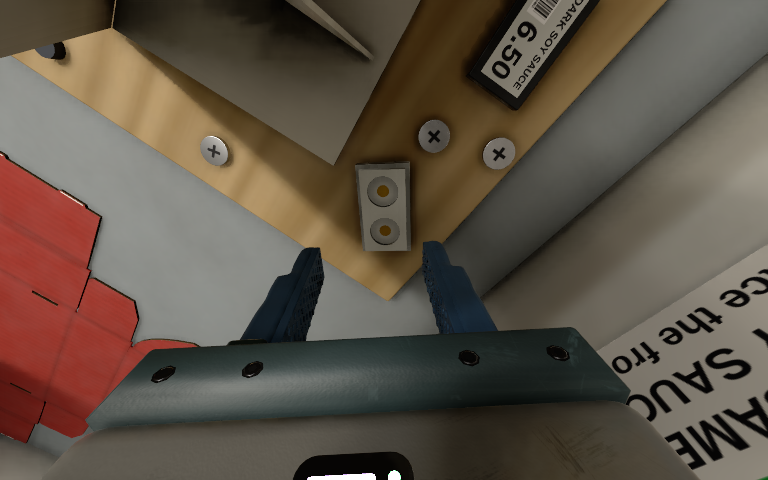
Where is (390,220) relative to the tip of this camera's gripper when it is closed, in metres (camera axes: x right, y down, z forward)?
(0.012, -0.028, 0.085)

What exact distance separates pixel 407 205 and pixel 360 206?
40 mm

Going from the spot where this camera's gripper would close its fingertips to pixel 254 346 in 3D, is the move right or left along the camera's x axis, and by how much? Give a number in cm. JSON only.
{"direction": "left", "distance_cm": 2.7}

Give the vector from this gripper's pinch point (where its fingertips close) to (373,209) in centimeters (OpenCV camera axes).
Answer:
(-0.2, -3.7, 8.0)

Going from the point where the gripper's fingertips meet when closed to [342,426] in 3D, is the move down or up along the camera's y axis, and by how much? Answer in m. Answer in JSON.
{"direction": "down", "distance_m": 0.023}

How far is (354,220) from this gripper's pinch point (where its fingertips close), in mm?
111

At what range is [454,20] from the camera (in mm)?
200

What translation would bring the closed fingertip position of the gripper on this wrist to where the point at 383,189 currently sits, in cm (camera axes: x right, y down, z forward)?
(0.6, -5.3, 7.5)

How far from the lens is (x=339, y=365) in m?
0.068

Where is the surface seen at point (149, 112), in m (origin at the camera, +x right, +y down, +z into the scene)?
(-0.197, -0.107, 0.245)

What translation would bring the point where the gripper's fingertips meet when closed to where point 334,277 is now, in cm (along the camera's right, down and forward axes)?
(-4.6, 2.9, 14.7)

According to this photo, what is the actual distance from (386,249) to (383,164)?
0.073m

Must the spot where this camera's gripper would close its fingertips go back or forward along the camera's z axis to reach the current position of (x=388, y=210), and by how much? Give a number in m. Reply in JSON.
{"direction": "forward", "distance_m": 0.079}

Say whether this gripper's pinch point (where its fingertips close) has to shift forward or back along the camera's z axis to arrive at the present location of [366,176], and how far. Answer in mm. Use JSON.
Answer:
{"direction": "forward", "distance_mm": 69}

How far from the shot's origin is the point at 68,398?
44.0 centimetres

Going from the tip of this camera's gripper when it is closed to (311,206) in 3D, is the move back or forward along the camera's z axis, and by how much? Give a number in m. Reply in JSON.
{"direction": "forward", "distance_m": 0.103}

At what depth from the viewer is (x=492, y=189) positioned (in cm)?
25.7

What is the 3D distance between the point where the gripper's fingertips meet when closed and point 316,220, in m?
0.126

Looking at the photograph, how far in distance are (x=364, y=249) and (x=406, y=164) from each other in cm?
8.5

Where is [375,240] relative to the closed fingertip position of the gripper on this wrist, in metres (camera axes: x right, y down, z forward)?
(-0.001, -0.011, 0.094)
